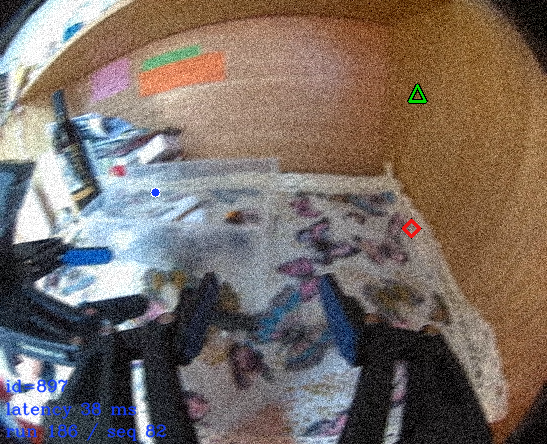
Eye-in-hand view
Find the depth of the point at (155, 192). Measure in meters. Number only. 0.368
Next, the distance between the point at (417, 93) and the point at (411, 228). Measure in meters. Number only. 0.201
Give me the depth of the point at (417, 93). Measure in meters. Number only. 0.202
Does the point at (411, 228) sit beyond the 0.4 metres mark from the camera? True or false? False
